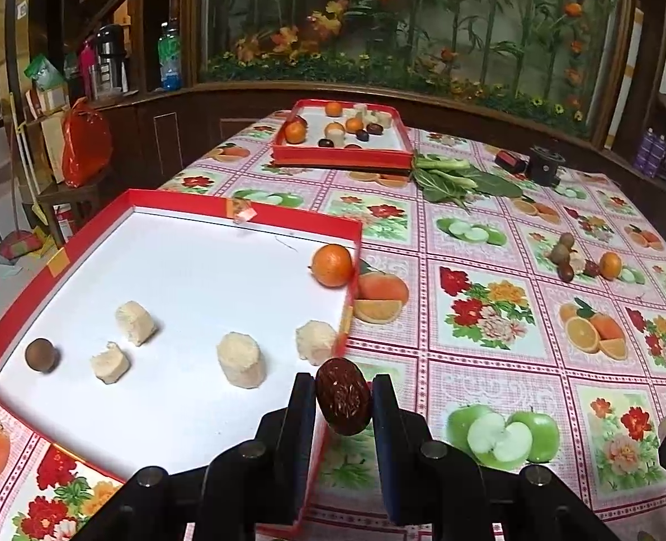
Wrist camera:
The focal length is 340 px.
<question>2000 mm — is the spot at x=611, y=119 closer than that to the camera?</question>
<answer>yes</answer>
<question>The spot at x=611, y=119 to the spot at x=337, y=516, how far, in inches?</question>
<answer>~67.2 in</answer>
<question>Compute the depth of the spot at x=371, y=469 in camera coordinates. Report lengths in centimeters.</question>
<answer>~16.9 cm</answer>
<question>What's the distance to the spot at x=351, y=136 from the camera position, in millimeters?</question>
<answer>~575 mm</answer>
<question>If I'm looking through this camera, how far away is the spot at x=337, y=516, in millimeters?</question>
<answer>~146 mm</answer>
